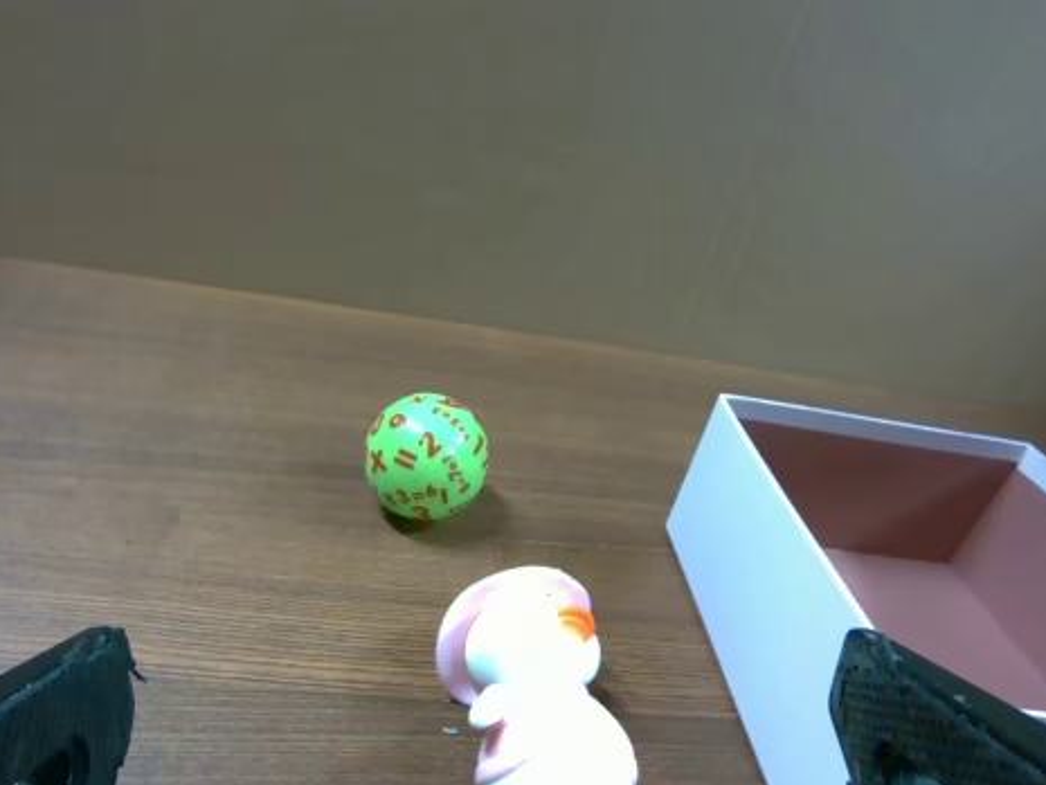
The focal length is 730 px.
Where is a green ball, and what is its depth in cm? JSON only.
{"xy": [428, 446], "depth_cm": 35.2}
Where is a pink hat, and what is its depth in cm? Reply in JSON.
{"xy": [534, 576], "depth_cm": 29.6}
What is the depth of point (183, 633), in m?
0.29
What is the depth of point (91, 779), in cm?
8.5
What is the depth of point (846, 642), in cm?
9.4
